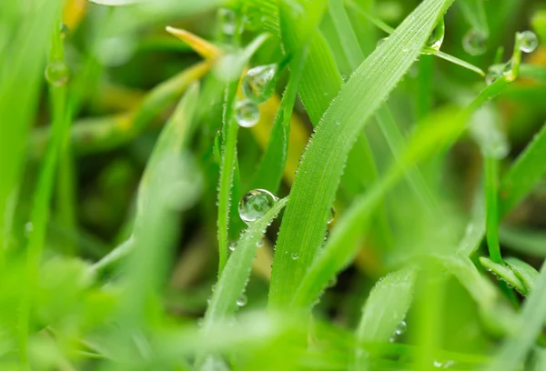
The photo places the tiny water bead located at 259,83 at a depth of 9.0 cm.
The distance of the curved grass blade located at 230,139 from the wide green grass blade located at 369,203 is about 1.7 cm.
